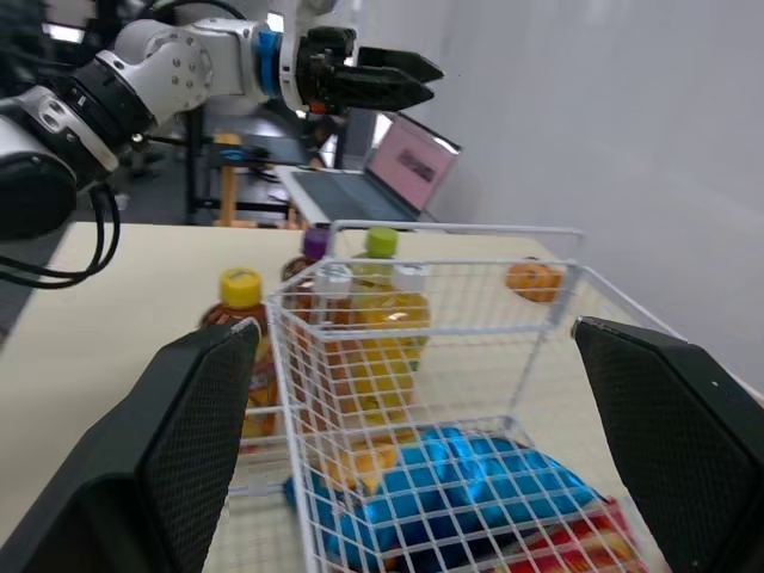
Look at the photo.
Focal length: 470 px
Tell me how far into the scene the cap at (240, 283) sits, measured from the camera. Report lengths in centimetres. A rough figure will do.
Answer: 32 cm
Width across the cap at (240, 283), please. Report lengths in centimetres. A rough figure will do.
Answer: 3 cm
